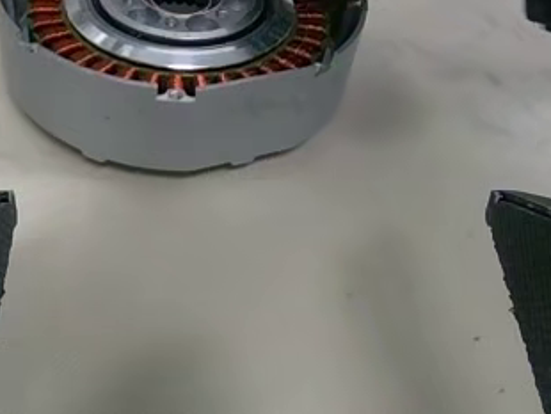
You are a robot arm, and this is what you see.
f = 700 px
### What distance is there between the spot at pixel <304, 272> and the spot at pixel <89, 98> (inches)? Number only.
2.4

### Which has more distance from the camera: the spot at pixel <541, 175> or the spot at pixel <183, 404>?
spot at pixel <541, 175>

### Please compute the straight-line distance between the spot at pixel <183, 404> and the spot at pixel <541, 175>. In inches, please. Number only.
4.4

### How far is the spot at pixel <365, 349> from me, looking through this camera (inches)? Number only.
5.6

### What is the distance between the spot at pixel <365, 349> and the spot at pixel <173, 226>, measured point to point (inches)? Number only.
1.9

